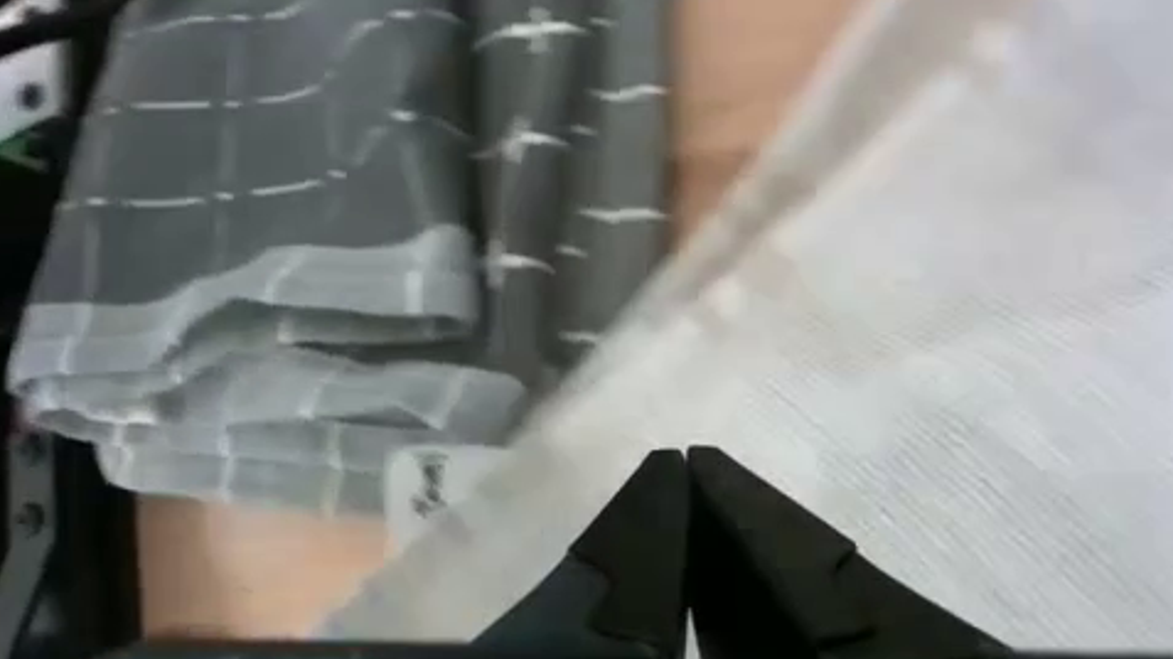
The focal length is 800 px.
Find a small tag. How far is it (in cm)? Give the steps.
Pixel: (436, 475)
Edges: (407, 448), (453, 503)
Size in the image = √((453 - 407)² + (503 - 448)²) = 72 px
True size ≈ 1.7 cm
Distance = focal length · true size / size in the image = 800 · 1.7 / 72 = 18.9 cm
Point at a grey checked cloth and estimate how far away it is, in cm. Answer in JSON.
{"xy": [360, 239], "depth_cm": 18.7}
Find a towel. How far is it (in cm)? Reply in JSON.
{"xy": [1026, 338], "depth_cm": 16.6}
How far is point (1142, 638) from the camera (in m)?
0.147
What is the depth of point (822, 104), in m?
0.190
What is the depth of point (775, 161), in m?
0.190
